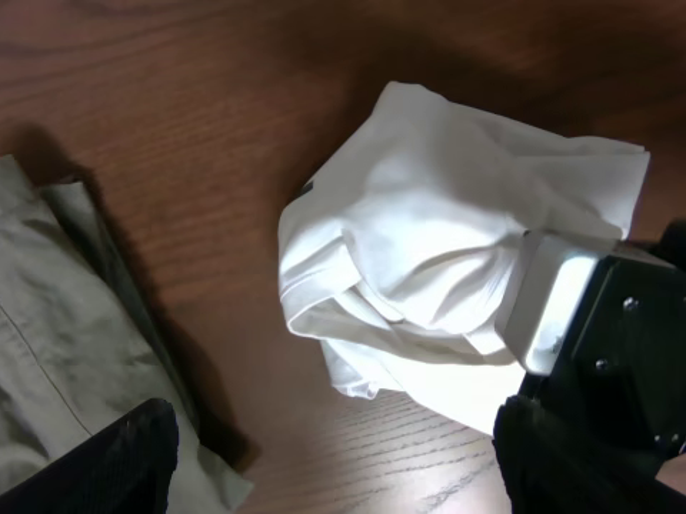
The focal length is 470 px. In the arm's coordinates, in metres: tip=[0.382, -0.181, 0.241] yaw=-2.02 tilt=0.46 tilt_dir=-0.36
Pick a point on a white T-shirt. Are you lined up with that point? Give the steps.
White T-shirt: pixel (446, 177)
Going straight down, the gripper lands at: (348, 312)
Offset right in the image ≈ 0.050 m
Offset up in the image ≈ 0.075 m
Image right, in the arm's axes = (cos(yaw), sin(yaw)) = (cos(-2.02), sin(-2.02)) = (-0.434, -0.901)
Image up, in the arm's axes = (-sin(yaw), cos(yaw)) = (0.901, -0.434)
Move = offset right × image right + offset up × image up = 0.050 × (-0.434, -0.901) + 0.075 × (0.901, -0.434) = (0.046, -0.078) m
Target = tip + move = (0.382, -0.181) + (0.046, -0.078) = (0.428, -0.259) m
Length of the move = √(0.046² + (-0.078)²) = 0.091 m
Lined up (within 0.02 m)? 0.091 ≥ 0.02, so no
